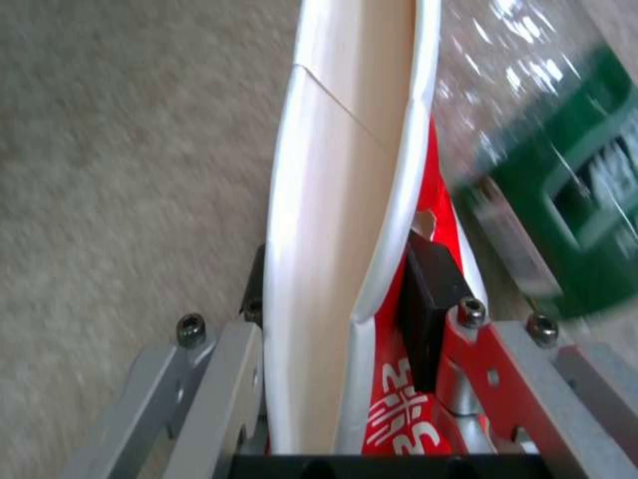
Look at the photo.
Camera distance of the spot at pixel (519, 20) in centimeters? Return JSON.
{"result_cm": 19.7}
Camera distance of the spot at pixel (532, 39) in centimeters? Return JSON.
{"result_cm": 19.5}
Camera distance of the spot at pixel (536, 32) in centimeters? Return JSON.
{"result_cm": 19.7}
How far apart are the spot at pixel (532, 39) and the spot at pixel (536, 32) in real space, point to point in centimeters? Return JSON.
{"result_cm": 0.6}
